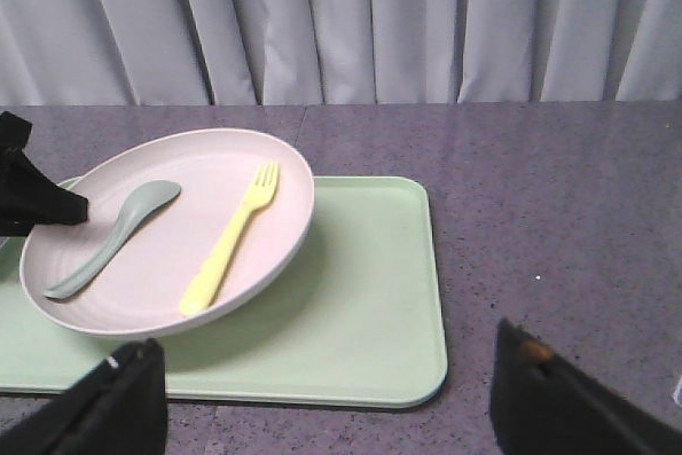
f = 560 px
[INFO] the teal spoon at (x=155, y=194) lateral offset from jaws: 15.1 cm to the left
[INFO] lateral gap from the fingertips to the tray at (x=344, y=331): 1.7 cm to the right
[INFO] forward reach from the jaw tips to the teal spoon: 39.6 cm
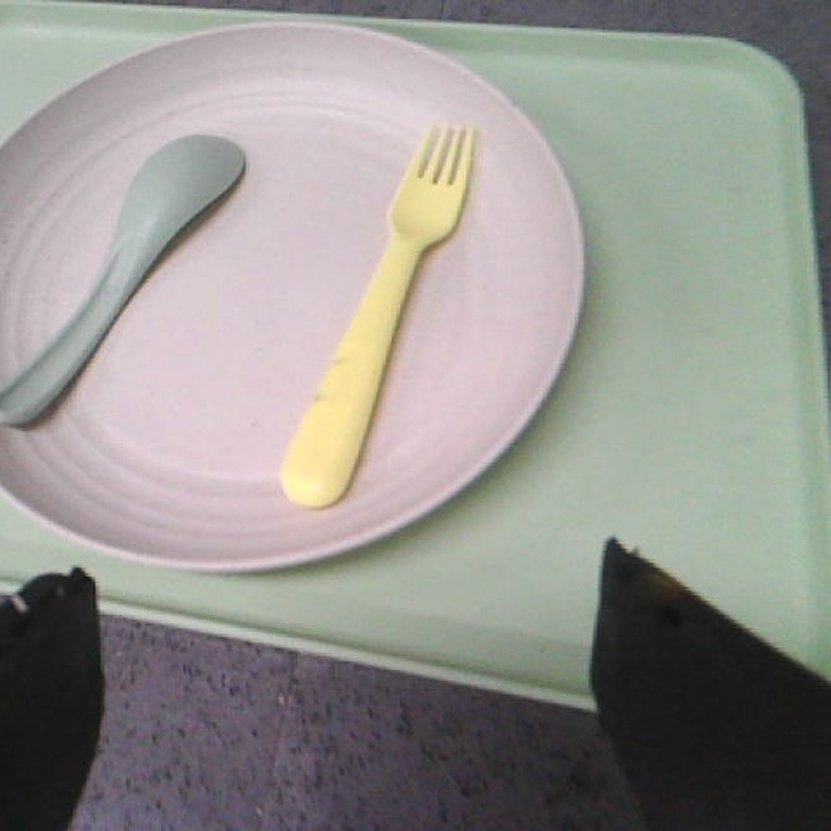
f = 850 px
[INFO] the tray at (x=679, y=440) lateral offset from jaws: 10.8 cm to the right
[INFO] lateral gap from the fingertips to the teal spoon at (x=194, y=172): 5.5 cm to the left
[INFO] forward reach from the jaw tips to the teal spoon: 23.8 cm
